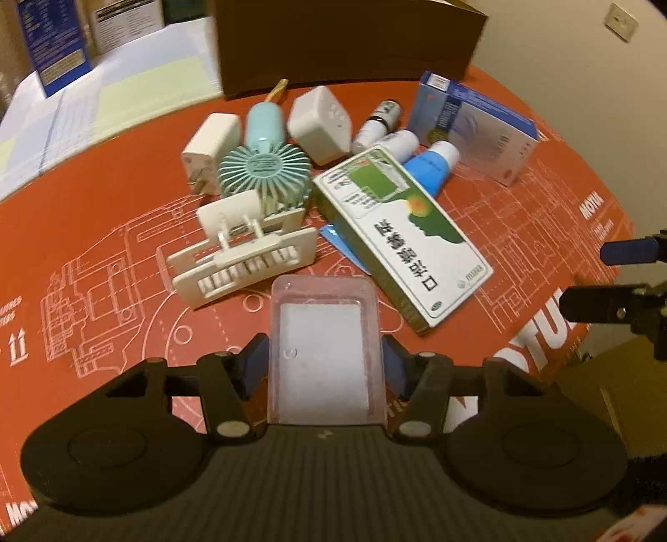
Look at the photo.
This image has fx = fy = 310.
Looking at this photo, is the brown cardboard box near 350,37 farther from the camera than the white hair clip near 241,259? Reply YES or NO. YES
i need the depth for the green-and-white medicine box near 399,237 approximately 17.2 centimetres
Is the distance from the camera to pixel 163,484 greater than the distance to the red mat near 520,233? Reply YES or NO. NO
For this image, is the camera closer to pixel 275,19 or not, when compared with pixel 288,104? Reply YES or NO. YES
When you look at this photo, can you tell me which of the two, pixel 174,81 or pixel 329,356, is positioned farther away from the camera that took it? pixel 174,81
